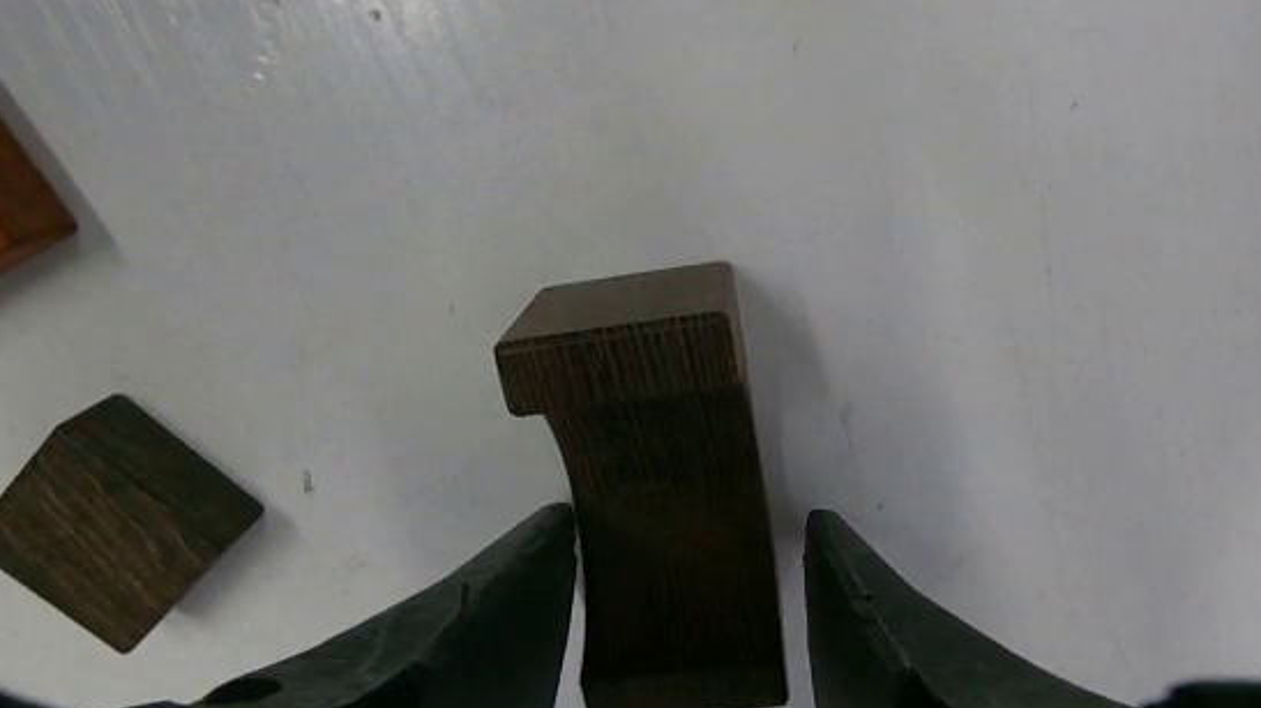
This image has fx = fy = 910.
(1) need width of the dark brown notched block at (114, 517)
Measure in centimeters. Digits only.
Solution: 2.9
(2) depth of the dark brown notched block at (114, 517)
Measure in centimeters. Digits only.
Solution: 13.8
